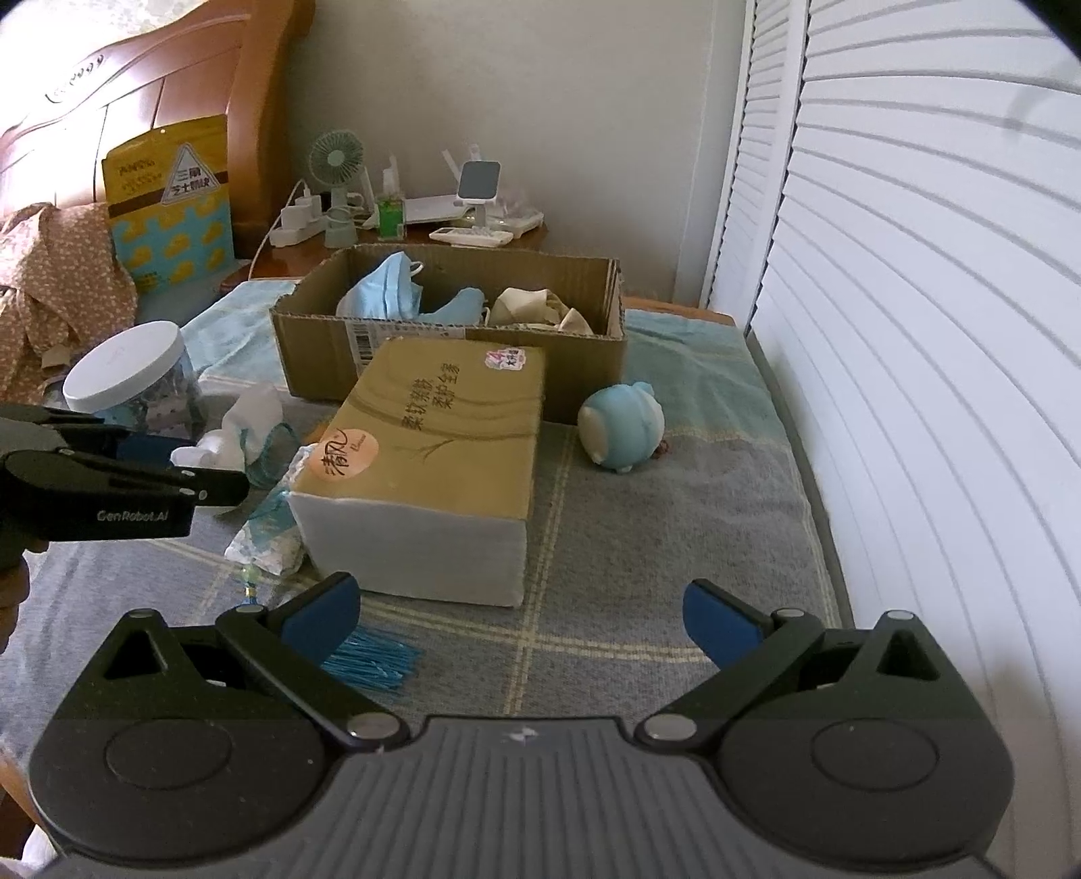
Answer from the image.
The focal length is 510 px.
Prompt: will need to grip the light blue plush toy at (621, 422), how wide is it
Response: approximately 48 mm

